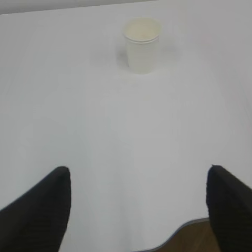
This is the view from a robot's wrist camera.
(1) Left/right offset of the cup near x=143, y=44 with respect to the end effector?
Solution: 1.1 centimetres right, more or less.
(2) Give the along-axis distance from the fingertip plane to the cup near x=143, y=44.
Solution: Looks like 37.1 centimetres.
